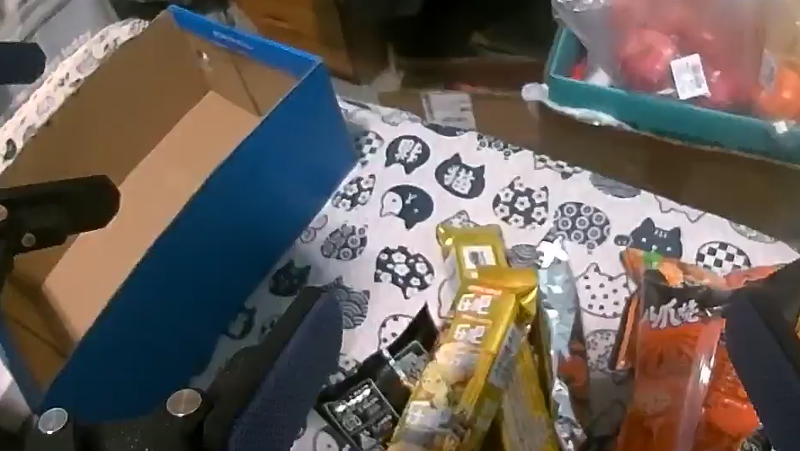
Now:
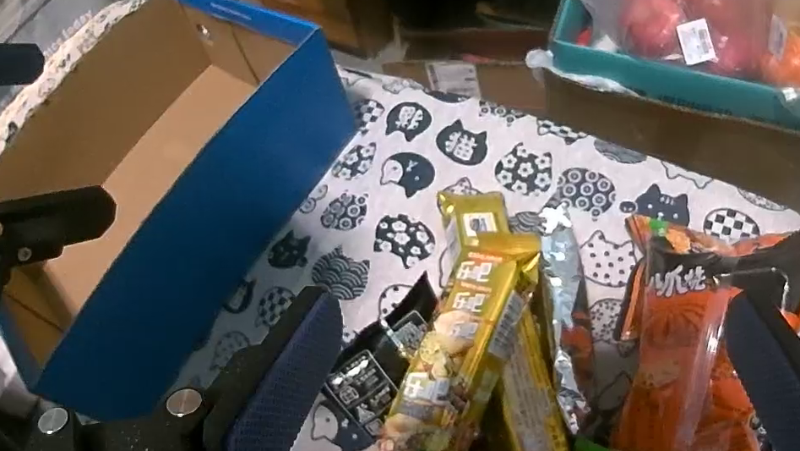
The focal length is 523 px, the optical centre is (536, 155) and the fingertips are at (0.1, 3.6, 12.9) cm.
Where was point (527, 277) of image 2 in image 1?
[526, 310]
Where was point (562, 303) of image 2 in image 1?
[558, 334]
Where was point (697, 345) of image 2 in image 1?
[690, 375]
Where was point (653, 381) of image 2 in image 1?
[647, 409]
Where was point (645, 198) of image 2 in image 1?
[639, 231]
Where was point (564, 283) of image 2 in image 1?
[561, 314]
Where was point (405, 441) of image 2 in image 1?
out of view
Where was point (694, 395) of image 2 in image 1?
[687, 422]
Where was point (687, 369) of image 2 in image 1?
[679, 397]
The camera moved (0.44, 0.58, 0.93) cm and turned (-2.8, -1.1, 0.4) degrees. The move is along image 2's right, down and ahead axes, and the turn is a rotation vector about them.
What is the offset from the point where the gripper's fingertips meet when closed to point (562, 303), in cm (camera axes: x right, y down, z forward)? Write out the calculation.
Match in image 1: (558, 334)
Lens distortion: small
Without the rotation = (558, 334) rotated by (2.8, 1.1, -0.4) degrees = (569, 306)
Parallax in x = 569 - 562 = 7 px, too small to triangulate
Estimated depth ≈ 29.3 cm
Right of the camera ≈ 1.5 cm
Down from the camera ≈ 8.5 cm
From the fingertips = (right, down, depth) - fingertips = (1.5, 8.5, 29.3) - (0.1, 3.6, 12.9) = (1.4, 4.9, 16.4) cm
Would the fingertips close on that exact spot? no
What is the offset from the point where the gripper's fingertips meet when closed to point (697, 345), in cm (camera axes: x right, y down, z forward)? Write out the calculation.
Match in image 1: (690, 375)
Lens distortion: too large to triangulate
Estimated depth ≈ 21.6 cm
Right of the camera ≈ 7.2 cm
Down from the camera ≈ 8.5 cm
From the fingertips = (right, down, depth) - fingertips = (7.2, 8.5, 21.6) - (0.1, 3.6, 12.9) = (7.1, 4.9, 8.7) cm
Would the fingertips close on that exact spot? no
